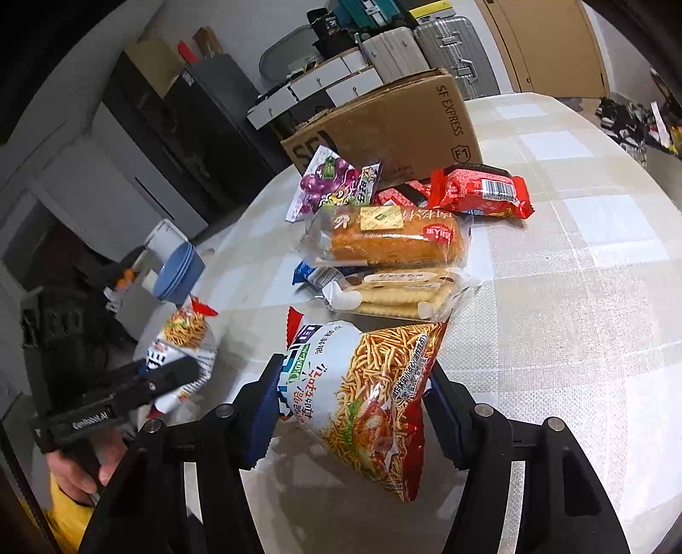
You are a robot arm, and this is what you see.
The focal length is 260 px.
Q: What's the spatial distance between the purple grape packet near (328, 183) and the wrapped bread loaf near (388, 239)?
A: That's roughly 140mm.
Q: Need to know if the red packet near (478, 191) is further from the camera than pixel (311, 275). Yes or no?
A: No.
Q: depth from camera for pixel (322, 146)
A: Pixel (322, 146) sits about 273mm away.
